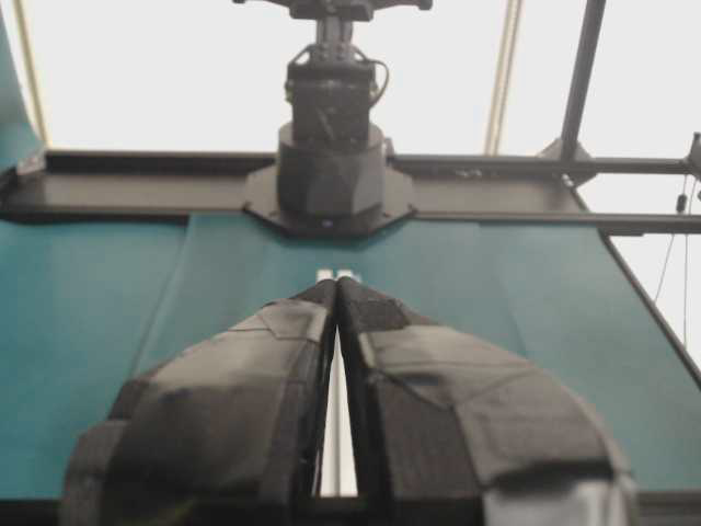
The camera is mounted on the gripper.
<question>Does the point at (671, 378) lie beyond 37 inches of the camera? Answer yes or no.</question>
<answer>no</answer>
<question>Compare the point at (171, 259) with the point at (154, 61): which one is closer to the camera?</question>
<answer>the point at (171, 259)</answer>
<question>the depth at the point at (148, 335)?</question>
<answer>around 24.9 inches</answer>
